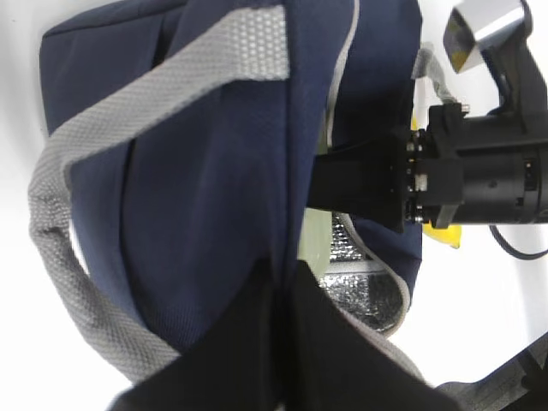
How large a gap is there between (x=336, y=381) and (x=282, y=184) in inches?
2.08

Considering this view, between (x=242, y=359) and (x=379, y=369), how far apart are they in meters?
0.02

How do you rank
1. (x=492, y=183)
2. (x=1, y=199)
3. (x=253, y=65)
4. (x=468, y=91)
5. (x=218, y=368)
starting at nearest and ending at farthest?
(x=218, y=368) → (x=253, y=65) → (x=492, y=183) → (x=1, y=199) → (x=468, y=91)

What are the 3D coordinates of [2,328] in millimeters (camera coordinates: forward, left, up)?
(285, 182, -92)

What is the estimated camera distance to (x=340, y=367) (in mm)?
68

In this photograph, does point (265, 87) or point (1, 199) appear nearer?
point (265, 87)

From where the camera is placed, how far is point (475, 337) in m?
0.41

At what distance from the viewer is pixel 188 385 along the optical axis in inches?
2.36

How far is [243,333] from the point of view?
7.9 centimetres

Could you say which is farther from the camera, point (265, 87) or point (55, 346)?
point (55, 346)

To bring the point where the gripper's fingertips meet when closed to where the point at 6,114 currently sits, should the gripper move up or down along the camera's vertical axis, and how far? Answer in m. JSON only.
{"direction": "up", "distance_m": 0.082}

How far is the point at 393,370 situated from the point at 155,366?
0.08 m

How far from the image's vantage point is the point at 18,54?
0.908 ft

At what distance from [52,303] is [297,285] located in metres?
0.26

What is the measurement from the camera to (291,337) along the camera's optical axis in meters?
0.09

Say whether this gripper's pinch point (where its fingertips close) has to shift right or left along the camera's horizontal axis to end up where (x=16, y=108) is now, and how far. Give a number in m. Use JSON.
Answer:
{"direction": "left", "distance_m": 0.171}

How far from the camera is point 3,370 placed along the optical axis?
11.28 inches

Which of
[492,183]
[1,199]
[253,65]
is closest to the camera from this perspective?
[253,65]

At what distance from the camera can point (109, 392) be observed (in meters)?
0.31

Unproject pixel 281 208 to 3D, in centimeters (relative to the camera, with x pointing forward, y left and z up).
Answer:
(10.6, -0.2, -0.4)

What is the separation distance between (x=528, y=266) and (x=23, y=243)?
45.8 centimetres

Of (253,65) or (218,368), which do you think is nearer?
(218,368)

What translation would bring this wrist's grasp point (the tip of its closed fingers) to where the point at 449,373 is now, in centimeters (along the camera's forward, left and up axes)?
(28.2, -16.4, -14.1)

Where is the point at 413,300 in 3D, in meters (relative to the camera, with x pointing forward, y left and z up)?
(0.381, -0.125, -0.098)

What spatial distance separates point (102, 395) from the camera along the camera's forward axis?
311 millimetres

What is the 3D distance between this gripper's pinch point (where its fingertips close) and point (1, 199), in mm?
242

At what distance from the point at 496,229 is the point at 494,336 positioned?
0.11 m
